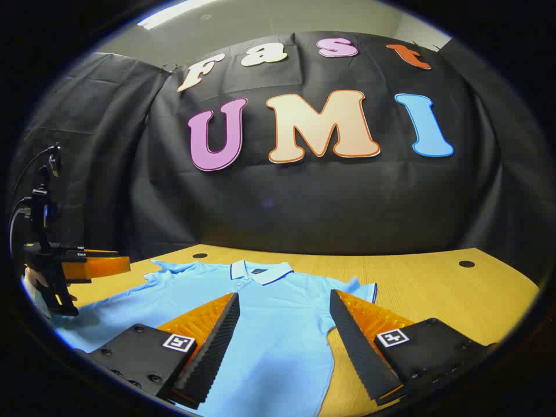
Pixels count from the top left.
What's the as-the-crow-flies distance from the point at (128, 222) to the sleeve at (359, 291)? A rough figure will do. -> Between the point at (128, 222) and the sleeve at (359, 291), the distance is 40 inches.
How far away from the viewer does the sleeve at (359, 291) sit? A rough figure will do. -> The depth at the sleeve at (359, 291) is 12 inches.
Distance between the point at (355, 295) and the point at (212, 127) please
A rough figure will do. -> Straight-line distance, the point at (355, 295) to the point at (212, 127): 31 inches.
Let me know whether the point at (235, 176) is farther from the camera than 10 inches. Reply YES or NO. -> YES
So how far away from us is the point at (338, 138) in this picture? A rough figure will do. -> The distance from the camera to the point at (338, 138) is 21 inches.
